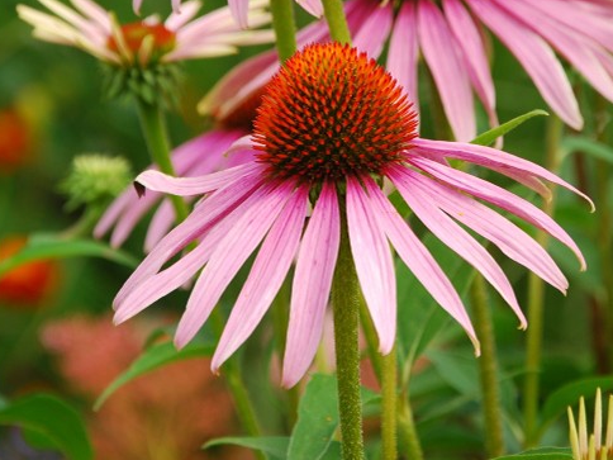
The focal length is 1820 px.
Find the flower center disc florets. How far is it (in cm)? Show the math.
Position in the image: (332, 117)
Endpoints: (255, 126), (412, 107)
Apparent size = √((412 - 255)² + (126 - 107)²) = 158 px
Physical size ≈ 3.3 cm
Depth = focal length × physical size / apparent size = 1820 × 3.3 / 158 = 38.0 cm
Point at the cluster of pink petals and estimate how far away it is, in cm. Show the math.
Position in the image: (315, 241)
Endpoints: (126, 283), (570, 188)
Apparent size = √((570 - 126)² + (283 - 188)²) = 454 px
Physical size ≈ 8.9 cm
Depth = focal length × physical size / apparent size = 1820 × 8.9 / 454 = 35.7 cm
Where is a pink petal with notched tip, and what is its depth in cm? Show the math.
Position in the image: (310, 285)
Endpoints: (293, 384), (331, 184)
Apparent size = √((331 - 293)² + (384 - 184)²) = 204 px
Physical size ≈ 3.9 cm
Depth = focal length × physical size / apparent size = 1820 × 3.9 / 204 = 34.8 cm
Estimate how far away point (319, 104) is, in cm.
37.8
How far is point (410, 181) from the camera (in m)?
0.37
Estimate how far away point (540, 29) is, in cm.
45.0
